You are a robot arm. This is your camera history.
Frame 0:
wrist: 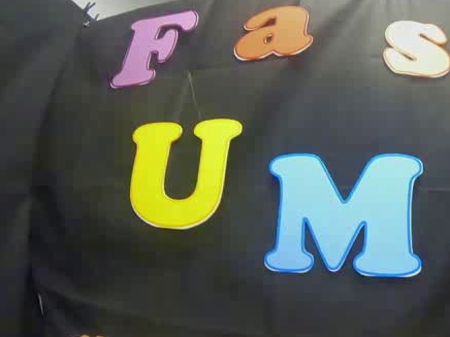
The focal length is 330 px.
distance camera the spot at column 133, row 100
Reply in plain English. Relative to the camera, the spot at column 133, row 100 sits at a depth of 828 mm.
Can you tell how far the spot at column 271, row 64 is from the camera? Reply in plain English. From where the picture was taken, the spot at column 271, row 64 is about 752 mm away.
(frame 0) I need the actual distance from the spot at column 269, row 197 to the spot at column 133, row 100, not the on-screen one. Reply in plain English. The distance of the spot at column 269, row 197 from the spot at column 133, row 100 is about 460 mm.
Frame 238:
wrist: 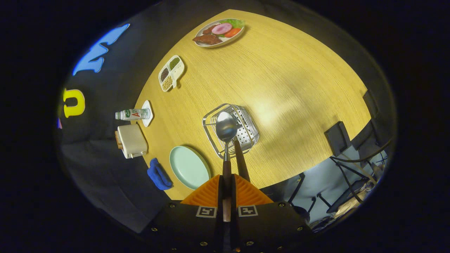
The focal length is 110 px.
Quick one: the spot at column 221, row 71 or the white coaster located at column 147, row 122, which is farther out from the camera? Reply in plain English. In this photo, of the white coaster located at column 147, row 122 and the spot at column 221, row 71, the more distant one is the white coaster located at column 147, row 122.
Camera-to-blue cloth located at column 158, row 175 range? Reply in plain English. The blue cloth located at column 158, row 175 sits 439 mm from the camera.
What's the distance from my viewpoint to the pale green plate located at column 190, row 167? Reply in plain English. The depth of the pale green plate located at column 190, row 167 is 387 mm.
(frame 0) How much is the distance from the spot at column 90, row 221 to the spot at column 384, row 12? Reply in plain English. The direct distance between the spot at column 90, row 221 and the spot at column 384, row 12 works out to 959 mm.
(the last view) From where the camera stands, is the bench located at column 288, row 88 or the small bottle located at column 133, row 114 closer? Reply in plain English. Of the bench located at column 288, row 88 and the small bottle located at column 133, row 114, the shallower in depth is the bench.
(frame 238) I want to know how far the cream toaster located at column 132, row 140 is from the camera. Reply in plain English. Seen from the camera, the cream toaster located at column 132, row 140 lies at a depth of 445 mm.
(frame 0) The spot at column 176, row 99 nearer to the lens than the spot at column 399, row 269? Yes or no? no
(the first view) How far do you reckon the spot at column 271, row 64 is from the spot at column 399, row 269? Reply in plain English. The real-world distance between the spot at column 271, row 64 and the spot at column 399, row 269 is approximately 603 mm.
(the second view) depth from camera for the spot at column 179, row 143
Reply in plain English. The camera sees the spot at column 179, row 143 at a depth of 408 mm.
